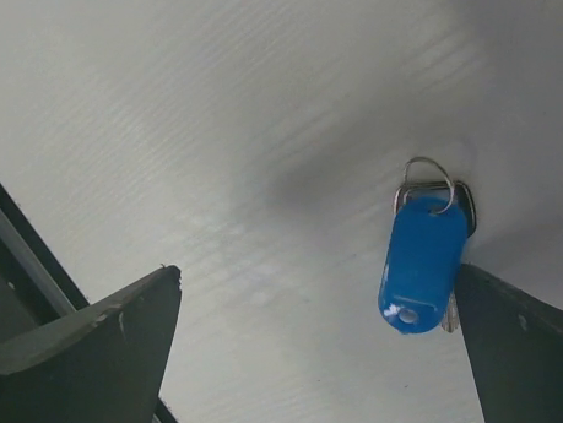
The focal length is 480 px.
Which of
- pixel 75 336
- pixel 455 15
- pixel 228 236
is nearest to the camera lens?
pixel 75 336

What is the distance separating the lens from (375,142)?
0.14 metres

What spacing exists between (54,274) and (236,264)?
9.9 cm

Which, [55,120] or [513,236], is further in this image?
[55,120]

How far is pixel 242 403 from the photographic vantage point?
20.8 centimetres

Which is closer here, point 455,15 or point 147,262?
point 455,15

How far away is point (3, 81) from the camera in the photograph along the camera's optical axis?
199mm

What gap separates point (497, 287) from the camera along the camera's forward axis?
0.388 feet

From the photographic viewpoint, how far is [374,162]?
0.482ft

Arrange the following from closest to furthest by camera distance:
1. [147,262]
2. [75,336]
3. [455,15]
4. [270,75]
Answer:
[75,336] → [455,15] → [270,75] → [147,262]

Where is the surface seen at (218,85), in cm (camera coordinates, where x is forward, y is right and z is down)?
(16.0, -2.0, -4.1)

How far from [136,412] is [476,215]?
107 mm

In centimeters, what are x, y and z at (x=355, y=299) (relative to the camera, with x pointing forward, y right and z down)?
(16.7, 2.6, 3.1)

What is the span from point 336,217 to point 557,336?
8.3 cm

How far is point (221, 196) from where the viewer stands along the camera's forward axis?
0.17 m

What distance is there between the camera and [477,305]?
0.417 ft

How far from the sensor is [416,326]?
13.9cm

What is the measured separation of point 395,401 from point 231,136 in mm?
114

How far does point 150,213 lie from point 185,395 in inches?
3.49

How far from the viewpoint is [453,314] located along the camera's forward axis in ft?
0.50

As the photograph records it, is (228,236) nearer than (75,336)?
No

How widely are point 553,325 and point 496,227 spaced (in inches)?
2.03

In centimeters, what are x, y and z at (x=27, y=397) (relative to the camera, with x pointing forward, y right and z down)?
(7.6, -3.9, 2.9)
